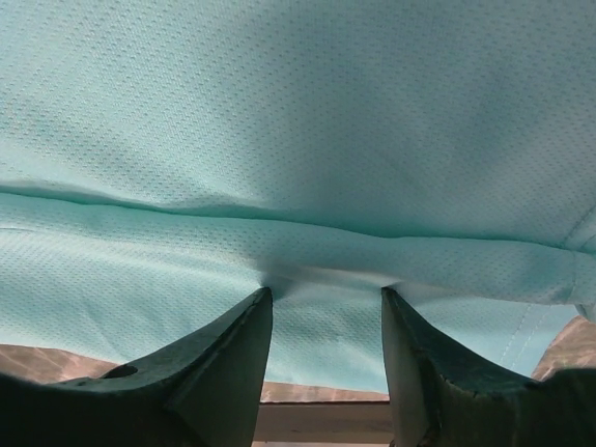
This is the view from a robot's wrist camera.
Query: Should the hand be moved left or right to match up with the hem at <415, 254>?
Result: Right
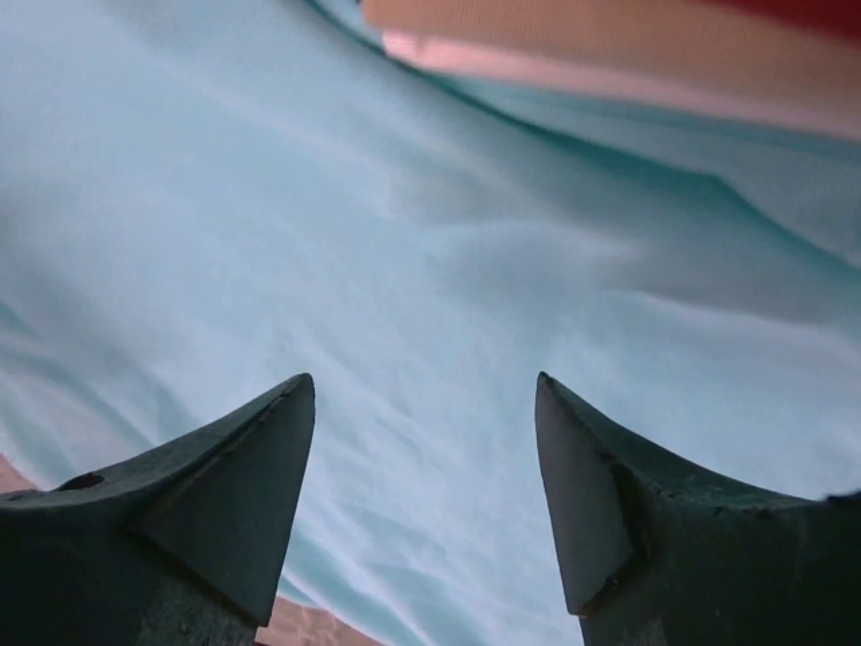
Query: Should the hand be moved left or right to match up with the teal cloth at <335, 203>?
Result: Left
